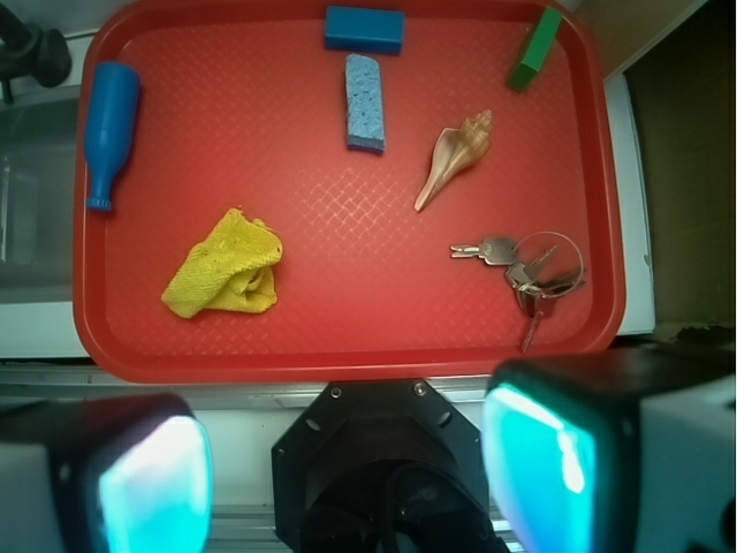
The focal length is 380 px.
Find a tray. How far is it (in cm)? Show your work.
Position in the image: (344, 265)
Edge pixels: (75, 191), (616, 191)
Span in the image = 616 - 75 = 541 px
Actual span ~ 37.7 cm
Depth = focal length * actual span / span in the image = 380 * 37.7 / 541 = 26.5 cm
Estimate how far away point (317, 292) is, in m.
0.265
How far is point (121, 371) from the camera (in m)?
0.244
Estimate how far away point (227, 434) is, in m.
0.258
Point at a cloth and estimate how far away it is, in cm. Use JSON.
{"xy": [223, 267], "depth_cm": 21.6}
